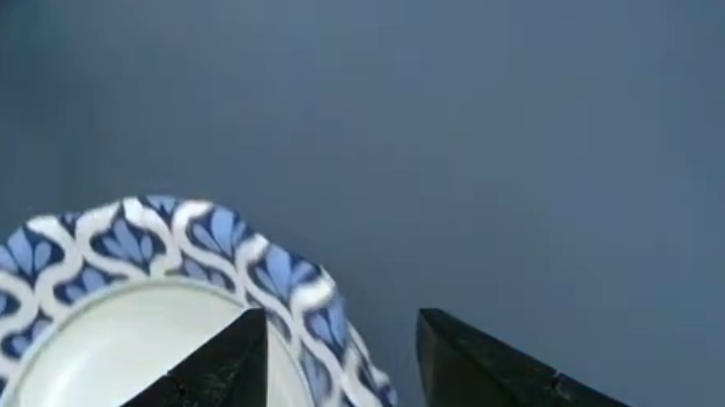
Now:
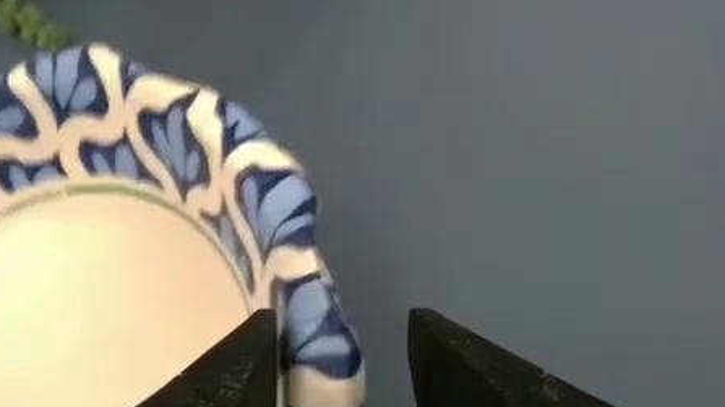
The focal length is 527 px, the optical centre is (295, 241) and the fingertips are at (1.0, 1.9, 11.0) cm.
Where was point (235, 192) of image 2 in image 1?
[189, 238]
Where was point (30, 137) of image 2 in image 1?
[15, 309]
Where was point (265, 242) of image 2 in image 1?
[228, 251]
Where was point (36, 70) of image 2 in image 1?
out of view
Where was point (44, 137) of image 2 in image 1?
[26, 302]
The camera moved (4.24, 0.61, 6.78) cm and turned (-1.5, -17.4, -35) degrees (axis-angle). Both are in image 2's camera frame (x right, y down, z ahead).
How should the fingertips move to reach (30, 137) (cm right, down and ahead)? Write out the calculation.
Same point in image 1: (15, 309)
Lens distortion: small
With the camera's turn undone = (15, 309) rotated by (1.5, 17.4, 35) degrees = (202, 179)
Shift in x = 202 - 30 = 172 px
Pixels from centre = 202 - 295 = -93 px
Depth = (focal length * move right - pixels from centre * move ahead) / shift = (527 * 4.24 - (-93) * 6.78) / 172 = (2234.48 - (-630.54)) / 172 = 2865.02 / 172 = 16.7 cm
Right of the camera = (x - centre x) * depth / focal length = (30 - 295) * 16.7 / 527 = -8.4 cm
Down from the camera = (y - centre y) * depth / focal length = (137 - 241) * 16.7 / 527 = -3.3 cm
Offset = (right, down, depth) - fingertips = (-8.4, -3.3, 16.7) - (1.0, 1.9, 11.0) = (-9.4, -5.2, 5.7) cm
Between the fingers? no
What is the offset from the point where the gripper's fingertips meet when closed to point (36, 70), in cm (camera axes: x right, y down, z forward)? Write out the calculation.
Same point in image 1: out of view, so can't triangulate
Estimated depth ≈ 14.9 cm
Right of the camera = (x - centre x) * depth / focal length = (36 - 295) * 14.9 / 527 = -7.3 cm
Down from the camera = (y - centre y) * depth / focal length = (70 - 241) * 14.9 / 527 = -4.8 cm
Offset = (right, down, depth) - fingertips = (-7.3, -4.8, 14.9) - (1.0, 1.9, 11.0) = (-8.3, -6.7, 3.9) cm
Between the fingers? no
